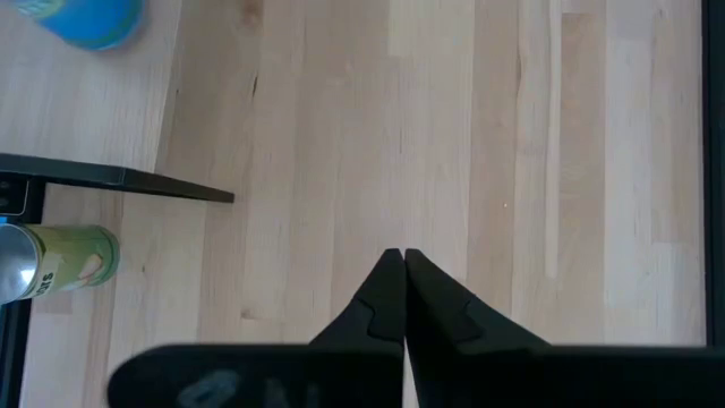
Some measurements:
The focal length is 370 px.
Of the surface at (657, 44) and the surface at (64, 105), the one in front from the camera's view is the surface at (64, 105).
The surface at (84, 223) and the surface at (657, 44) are 0.658 metres apart.
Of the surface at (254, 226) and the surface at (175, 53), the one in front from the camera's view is the surface at (175, 53).
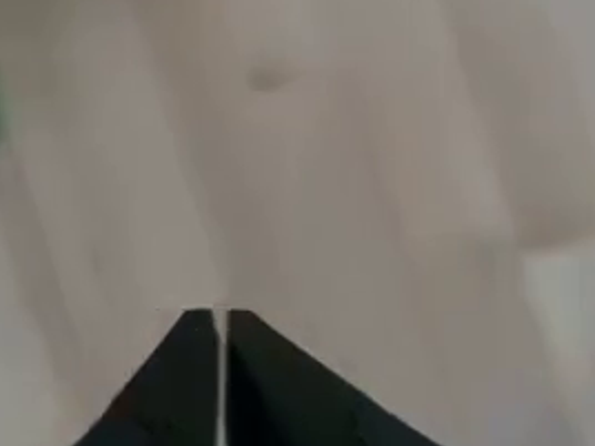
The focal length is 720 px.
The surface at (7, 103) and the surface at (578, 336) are 0.319 metres apart.
